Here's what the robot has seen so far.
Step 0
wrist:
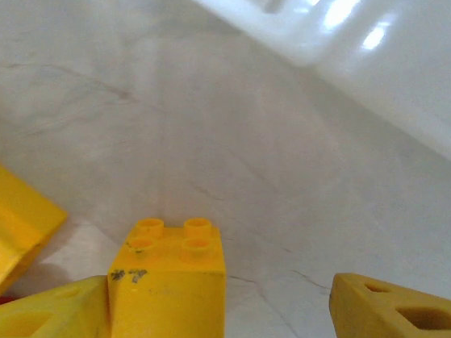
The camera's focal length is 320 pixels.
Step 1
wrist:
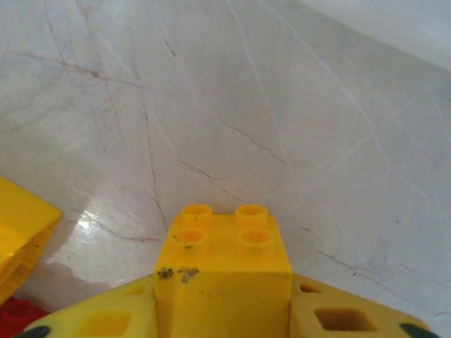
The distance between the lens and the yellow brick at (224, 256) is 74 mm.
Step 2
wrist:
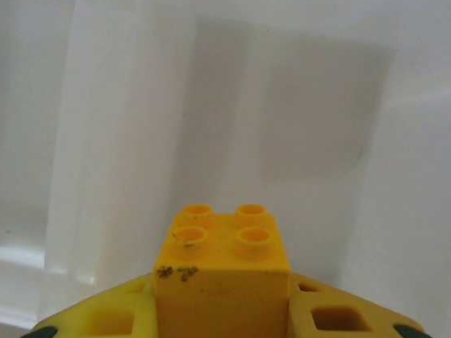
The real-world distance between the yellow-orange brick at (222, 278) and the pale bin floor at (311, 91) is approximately 121 mm.
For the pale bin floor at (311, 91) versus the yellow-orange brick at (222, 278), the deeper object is the pale bin floor.
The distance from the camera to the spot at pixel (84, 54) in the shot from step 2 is 91 mm.
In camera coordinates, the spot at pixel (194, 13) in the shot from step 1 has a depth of 86 mm.
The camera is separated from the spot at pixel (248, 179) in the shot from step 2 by 167 mm.
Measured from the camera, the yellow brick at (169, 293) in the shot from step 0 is 83 mm away.
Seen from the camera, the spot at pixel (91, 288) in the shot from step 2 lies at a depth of 98 mm.
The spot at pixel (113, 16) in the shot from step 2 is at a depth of 89 mm.
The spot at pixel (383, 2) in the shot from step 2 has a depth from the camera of 156 mm.
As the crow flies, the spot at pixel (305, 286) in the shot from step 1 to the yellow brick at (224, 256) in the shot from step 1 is 24 mm.
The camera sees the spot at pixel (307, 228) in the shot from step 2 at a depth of 168 mm.
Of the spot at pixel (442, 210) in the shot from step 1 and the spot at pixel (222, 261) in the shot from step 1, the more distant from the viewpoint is the spot at pixel (442, 210) in the shot from step 1.
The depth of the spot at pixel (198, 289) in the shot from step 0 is 84 mm.
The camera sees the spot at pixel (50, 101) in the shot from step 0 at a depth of 103 mm.
